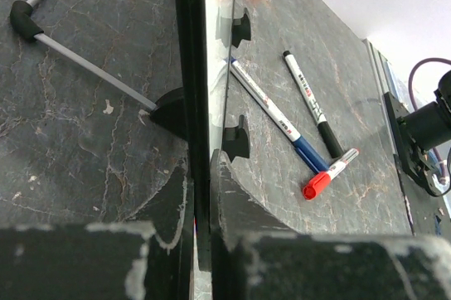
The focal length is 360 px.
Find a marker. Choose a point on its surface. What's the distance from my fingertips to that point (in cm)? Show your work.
Where the fingertips would meet: at (204, 157), depth ≈ 14.9 cm
Marker: at (336, 151), depth ≈ 37.6 cm
Forward = object depth − fingertip depth = 37.6 − 14.9 = 22.7 cm
Right of the fingertips ≈ 13.5 cm
Down from the fingertips ≈ 2.1 cm
Distance = √(forward² + right² + down²) = √(22.7² + 13.5² + 2.1²) = 26.5 cm
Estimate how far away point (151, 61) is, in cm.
26.9
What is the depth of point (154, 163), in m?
0.22
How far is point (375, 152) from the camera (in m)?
0.47
